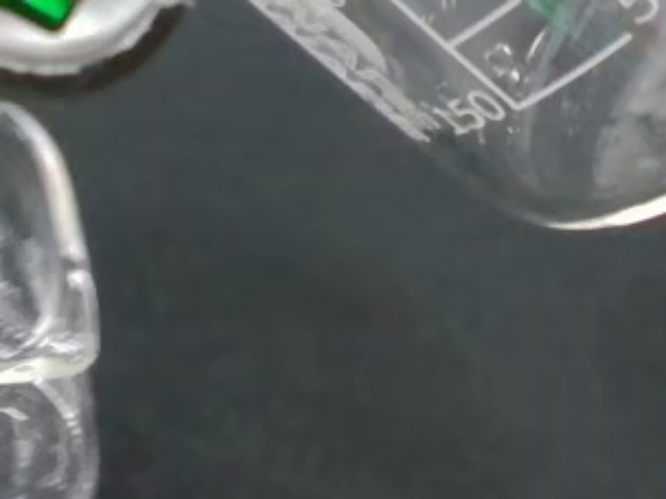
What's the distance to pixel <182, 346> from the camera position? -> The range from the camera to pixel <182, 346> is 31.7 centimetres.
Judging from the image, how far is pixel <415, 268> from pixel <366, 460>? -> A straight line from pixel <415, 268> to pixel <366, 460> would be 5.5 centimetres long.
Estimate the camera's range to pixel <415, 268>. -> Relative to the camera, pixel <415, 268> sits at a depth of 33.7 centimetres.
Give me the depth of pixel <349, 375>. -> The z-distance from the camera to pixel <349, 375> is 31.7 centimetres.
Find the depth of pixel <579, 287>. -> The camera sees pixel <579, 287> at a depth of 33.8 centimetres.
